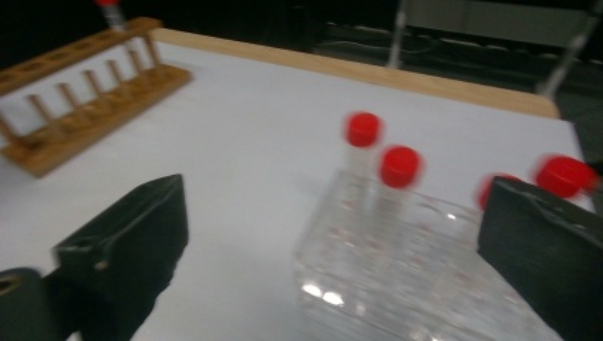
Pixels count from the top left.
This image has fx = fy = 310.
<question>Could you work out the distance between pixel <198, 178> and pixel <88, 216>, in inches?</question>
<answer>It comes to 4.2 in.</answer>
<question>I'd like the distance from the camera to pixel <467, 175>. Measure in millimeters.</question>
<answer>It's 314 mm away.</answer>
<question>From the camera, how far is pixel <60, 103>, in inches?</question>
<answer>Close to 17.3 in.</answer>
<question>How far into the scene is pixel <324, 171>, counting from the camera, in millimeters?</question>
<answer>Somewhere near 326 mm.</answer>
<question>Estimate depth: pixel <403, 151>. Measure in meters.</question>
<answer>0.152 m.</answer>
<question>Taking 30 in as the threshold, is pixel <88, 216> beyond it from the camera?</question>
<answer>no</answer>
